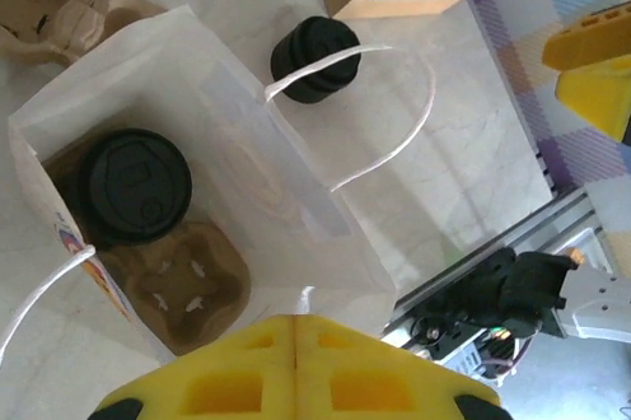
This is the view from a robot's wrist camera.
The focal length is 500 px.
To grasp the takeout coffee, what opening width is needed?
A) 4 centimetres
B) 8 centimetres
B
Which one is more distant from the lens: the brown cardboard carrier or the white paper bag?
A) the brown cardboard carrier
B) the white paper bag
A
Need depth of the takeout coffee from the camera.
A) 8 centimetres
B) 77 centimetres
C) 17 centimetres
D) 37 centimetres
D
